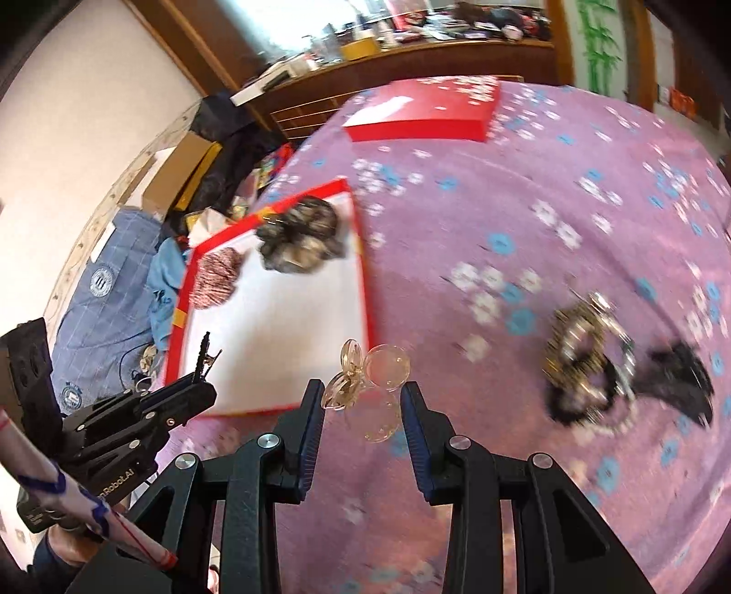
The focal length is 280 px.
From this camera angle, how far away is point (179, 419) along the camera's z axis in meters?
0.14

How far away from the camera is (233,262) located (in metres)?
0.34

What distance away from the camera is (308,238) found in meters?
0.28

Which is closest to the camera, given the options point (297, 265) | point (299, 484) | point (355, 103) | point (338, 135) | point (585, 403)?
point (299, 484)

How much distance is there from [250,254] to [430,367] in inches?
10.84

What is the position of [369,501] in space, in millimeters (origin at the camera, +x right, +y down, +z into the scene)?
(7, 138, 175)

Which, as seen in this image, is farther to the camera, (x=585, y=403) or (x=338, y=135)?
(x=338, y=135)

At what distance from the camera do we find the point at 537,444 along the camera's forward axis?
0.15 m

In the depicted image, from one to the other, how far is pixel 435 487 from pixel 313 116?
1143 mm

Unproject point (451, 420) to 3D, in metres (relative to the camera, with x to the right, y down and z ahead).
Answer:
(0.064, 0.075, 0.184)

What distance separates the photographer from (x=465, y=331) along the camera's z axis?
0.691 ft

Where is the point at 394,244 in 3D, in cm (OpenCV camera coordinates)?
(3.4, -7.2, 27.7)

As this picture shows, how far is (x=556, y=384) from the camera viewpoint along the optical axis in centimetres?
15.8

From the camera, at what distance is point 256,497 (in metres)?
0.06

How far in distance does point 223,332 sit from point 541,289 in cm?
33.3

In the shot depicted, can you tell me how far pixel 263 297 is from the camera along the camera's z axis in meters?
0.30

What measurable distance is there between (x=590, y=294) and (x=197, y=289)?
16.83 inches

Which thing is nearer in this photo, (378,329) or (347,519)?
(347,519)

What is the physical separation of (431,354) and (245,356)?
0.19 meters

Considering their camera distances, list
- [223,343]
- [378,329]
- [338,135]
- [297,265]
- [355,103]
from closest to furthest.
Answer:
[378,329] < [297,265] < [223,343] < [338,135] < [355,103]

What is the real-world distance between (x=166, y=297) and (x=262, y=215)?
2.716ft

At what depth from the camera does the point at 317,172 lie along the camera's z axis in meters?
0.41

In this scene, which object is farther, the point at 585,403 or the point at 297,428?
the point at 585,403
